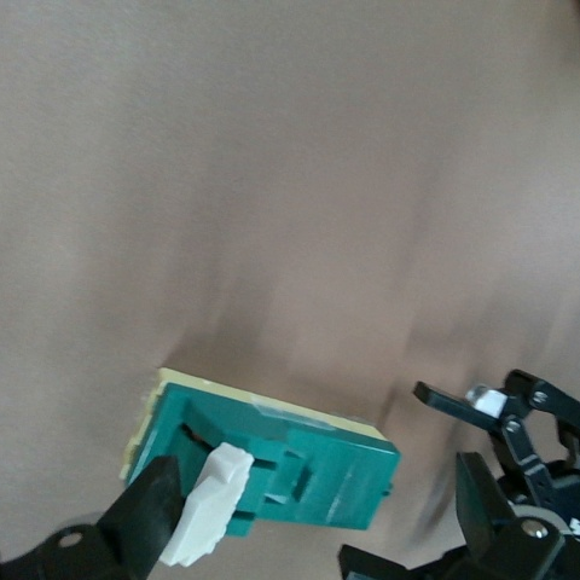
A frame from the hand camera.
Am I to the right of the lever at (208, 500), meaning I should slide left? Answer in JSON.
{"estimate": true}
